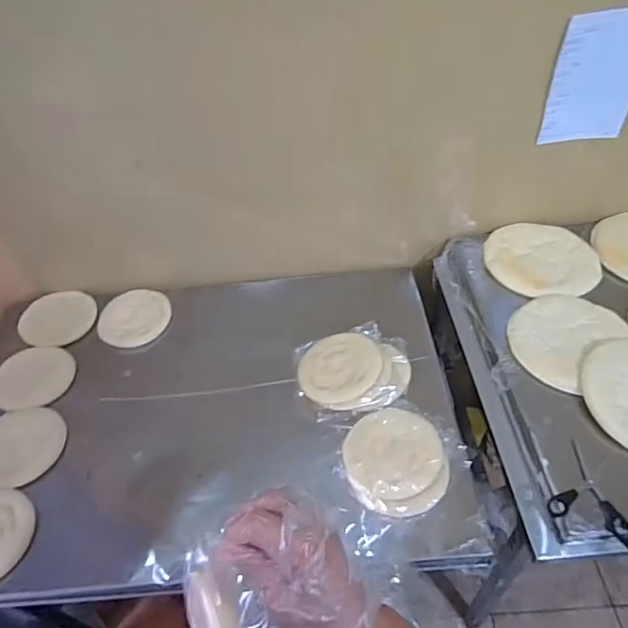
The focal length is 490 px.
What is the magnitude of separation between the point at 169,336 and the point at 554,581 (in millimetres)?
1168

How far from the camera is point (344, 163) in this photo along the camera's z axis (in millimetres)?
918

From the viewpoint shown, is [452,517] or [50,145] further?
[50,145]

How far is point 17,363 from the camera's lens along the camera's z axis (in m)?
0.98

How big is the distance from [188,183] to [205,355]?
375 millimetres

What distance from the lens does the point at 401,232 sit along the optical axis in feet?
3.45

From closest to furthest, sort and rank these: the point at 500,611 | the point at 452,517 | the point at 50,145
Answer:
the point at 452,517 → the point at 50,145 → the point at 500,611

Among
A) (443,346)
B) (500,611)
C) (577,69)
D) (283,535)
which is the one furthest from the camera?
(500,611)

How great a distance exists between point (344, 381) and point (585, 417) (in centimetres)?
36.6

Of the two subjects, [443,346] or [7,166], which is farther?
[443,346]

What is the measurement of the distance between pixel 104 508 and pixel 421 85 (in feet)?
2.91

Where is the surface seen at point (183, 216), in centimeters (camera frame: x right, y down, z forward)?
(-26.8, -20.1, 100.9)

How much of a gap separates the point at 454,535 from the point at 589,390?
0.30m

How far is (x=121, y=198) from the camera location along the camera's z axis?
0.98 m

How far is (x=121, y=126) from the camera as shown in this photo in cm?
89.8

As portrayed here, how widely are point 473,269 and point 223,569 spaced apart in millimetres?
781

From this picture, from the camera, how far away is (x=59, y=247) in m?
1.04

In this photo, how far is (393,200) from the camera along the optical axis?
985 millimetres

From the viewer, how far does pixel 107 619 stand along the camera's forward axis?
3.864 ft

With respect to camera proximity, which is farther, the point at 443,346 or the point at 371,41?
the point at 443,346

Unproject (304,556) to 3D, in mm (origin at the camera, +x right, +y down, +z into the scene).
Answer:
(-7, 171, 346)

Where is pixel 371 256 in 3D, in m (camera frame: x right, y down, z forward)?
(0.128, -0.126, 1.083)

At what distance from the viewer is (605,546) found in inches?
25.38
